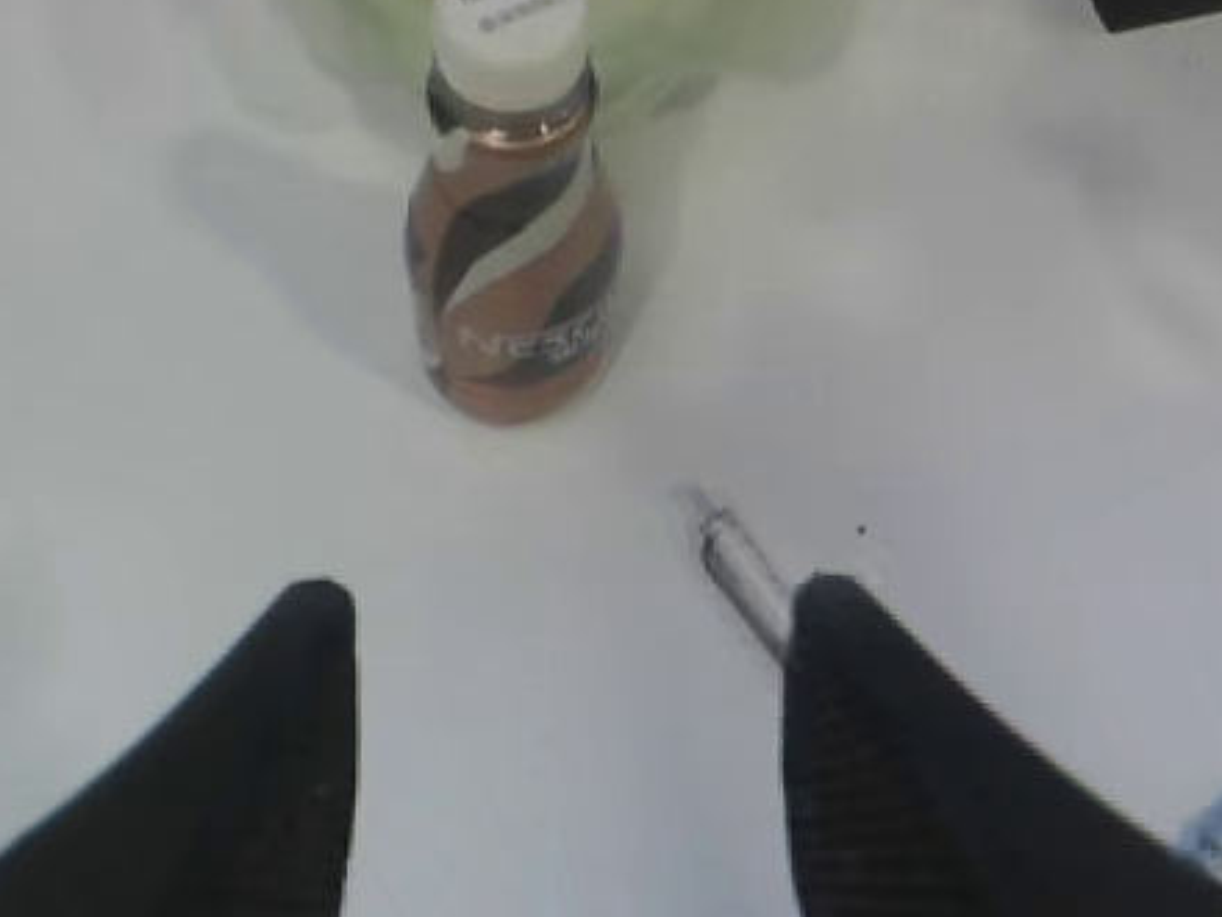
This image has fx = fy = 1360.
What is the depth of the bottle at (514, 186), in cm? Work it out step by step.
Physical span ≈ 4.5 cm
Endpoints: (417, 186), (606, 186)
Span in pixels = 606 - 417 = 189 px
Distance = focal length × physical span / span in pixels = 1360 × 4.5 / 189 = 32.4 cm
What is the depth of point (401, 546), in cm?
39.1
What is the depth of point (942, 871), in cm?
8.0
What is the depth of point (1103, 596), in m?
0.39
